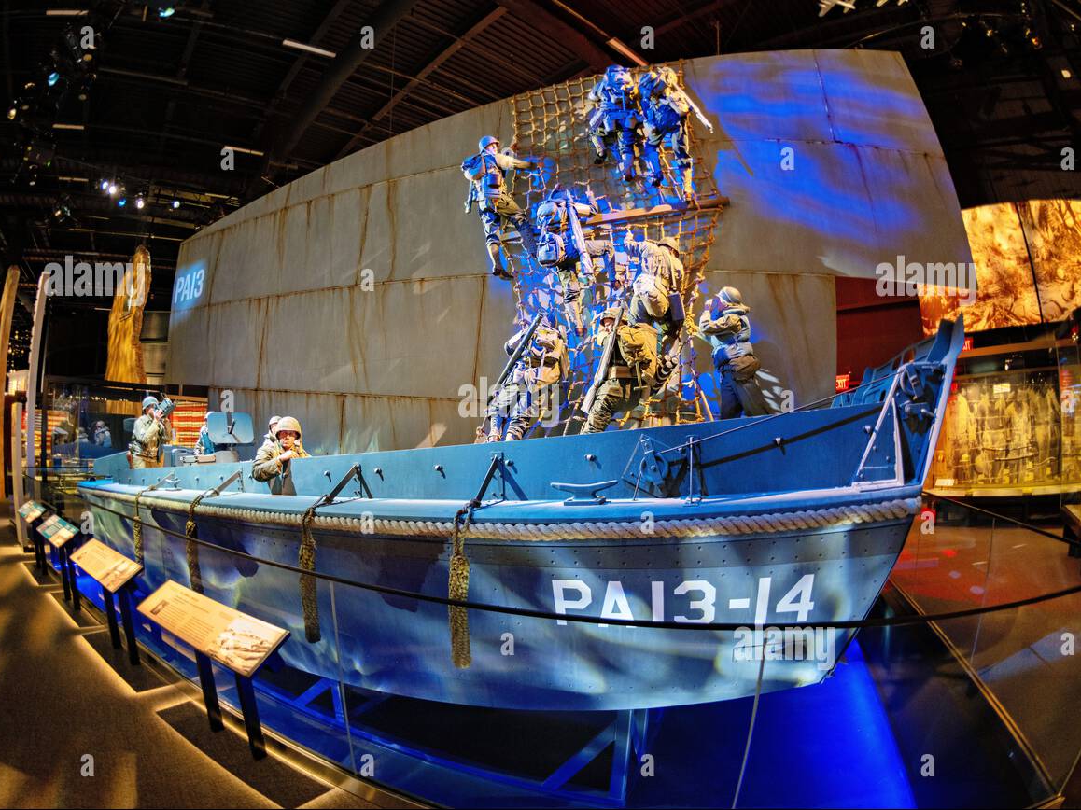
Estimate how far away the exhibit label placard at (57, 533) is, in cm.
419.5
